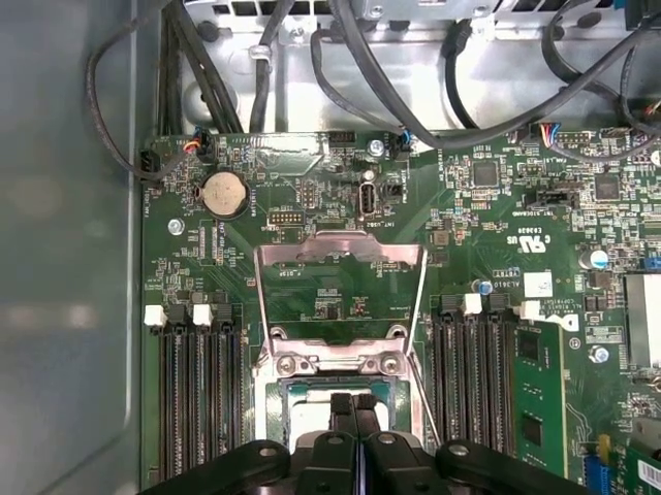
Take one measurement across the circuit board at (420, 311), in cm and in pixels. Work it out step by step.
Actual span ≈ 21.7 cm
Edges: (144, 307), (626, 314)
Span in the image = √((626 − 144)² + (314 − 307)²) = 482 px
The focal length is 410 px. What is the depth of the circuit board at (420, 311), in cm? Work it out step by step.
Depth = focal length × actual span / span in the image = 410 × 21.7 / 482 = 18.5 cm
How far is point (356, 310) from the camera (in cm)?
18.9
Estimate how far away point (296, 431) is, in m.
0.177
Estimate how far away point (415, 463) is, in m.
0.099
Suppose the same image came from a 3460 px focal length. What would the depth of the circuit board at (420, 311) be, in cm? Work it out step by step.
Depth = focal length × actual span / span in the image = 3460 × 21.7 / 482 = 155.8 cm
